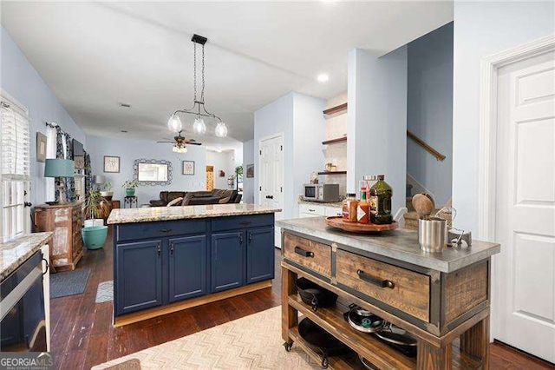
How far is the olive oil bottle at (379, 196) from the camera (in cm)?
134.5
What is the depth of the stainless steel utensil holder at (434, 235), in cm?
101.4
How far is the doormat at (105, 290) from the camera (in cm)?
283.6
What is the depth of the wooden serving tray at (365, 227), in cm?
132.8
